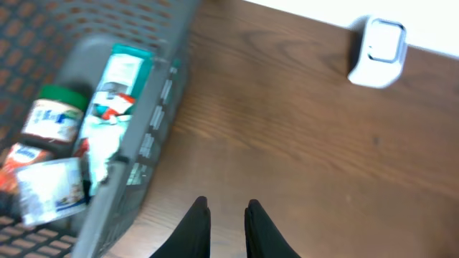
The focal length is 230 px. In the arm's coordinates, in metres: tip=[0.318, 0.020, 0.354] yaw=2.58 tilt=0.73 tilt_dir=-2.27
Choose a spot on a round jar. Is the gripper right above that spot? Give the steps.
Round jar: at (51, 119)
Spot straight below the gripper: (208, 197)
Error right in the image ≈ -0.248 m
Error up in the image ≈ 0.117 m
Image right, in the arm's axes = (cos(yaw), sin(yaw)) = (cos(2.58), sin(2.58)) = (-0.846, 0.533)
Image up, in the arm's axes = (-sin(yaw), cos(yaw)) = (-0.533, -0.846)
Move = error right × image right + error up × image up = -0.248 × (-0.846, 0.533) + 0.117 × (-0.533, -0.846) = (0.147, -0.231) m
New position = tip + move = (0.318, 0.020) + (0.147, -0.231) = (0.465, -0.211) m
Distance to move = √(0.147² + (-0.231)²) = 0.274 m
Lined up (within 0.02 m)? 0.274 ≥ 0.02, so no
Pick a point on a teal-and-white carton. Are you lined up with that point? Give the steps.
Teal-and-white carton: at (121, 75)
Spot straight below the gripper: (208, 197)
Error right in the image ≈ -0.171 m
Error up in the image ≈ 0.221 m
Image right, in the arm's axes = (cos(yaw), sin(yaw)) = (cos(2.58), sin(2.58)) = (-0.846, 0.533)
Image up, in the arm's axes = (-sin(yaw), cos(yaw)) = (-0.533, -0.846)
Move = error right × image right + error up × image up = -0.171 × (-0.846, 0.533) + 0.221 × (-0.533, -0.846) = (0.027, -0.278) m
New position = tip + move = (0.318, 0.020) + (0.027, -0.278) = (0.345, -0.258) m
Distance to move = √(0.027² + (-0.278)²) = 0.279 m
Lined up (within 0.02 m)? 0.279 ≥ 0.02, so no
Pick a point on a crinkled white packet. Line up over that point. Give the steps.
Crinkled white packet: at (49, 190)
Spot straight below the gripper: (208, 197)
Error right in the image ≈ -0.225 m
Error up in the image ≈ 0.010 m
Image right, in the arm's axes = (cos(yaw), sin(yaw)) = (cos(2.58), sin(2.58)) = (-0.846, 0.533)
Image up, in the arm's axes = (-sin(yaw), cos(yaw)) = (-0.533, -0.846)
Move = error right × image right + error up × image up = -0.225 × (-0.846, 0.533) + 0.010 × (-0.533, -0.846) = (0.185, -0.128) m
New position = tip + move = (0.318, 0.020) + (0.185, -0.128) = (0.503, -0.108) m
Distance to move = √(0.185² + (-0.128)²) = 0.225 m
Lined up before moving (within 0.02 m)? 0.225 ≥ 0.02, so no
